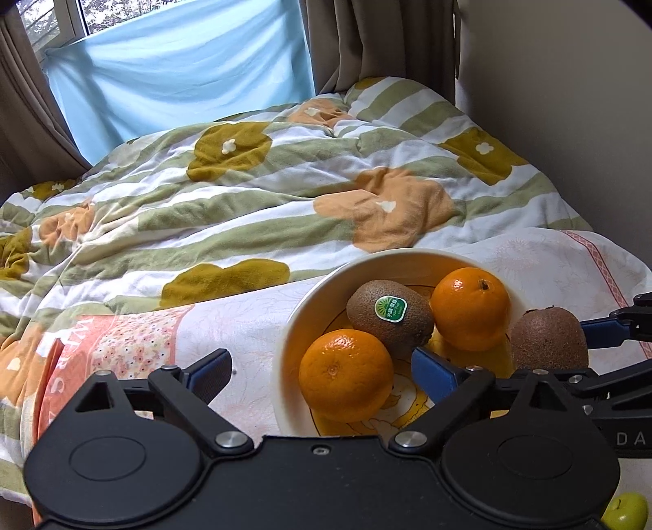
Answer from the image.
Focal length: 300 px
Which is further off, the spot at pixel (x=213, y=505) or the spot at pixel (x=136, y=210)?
The spot at pixel (x=136, y=210)
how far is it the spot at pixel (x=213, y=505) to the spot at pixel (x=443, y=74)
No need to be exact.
1.41 m
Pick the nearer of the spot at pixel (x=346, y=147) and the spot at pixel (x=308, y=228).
The spot at pixel (x=308, y=228)
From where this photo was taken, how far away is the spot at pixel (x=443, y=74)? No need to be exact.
0.98 m
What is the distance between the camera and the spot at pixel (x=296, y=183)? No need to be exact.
0.66 m
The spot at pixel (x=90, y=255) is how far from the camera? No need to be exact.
0.61 m
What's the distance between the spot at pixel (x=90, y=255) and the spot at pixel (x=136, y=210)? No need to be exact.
0.17 m
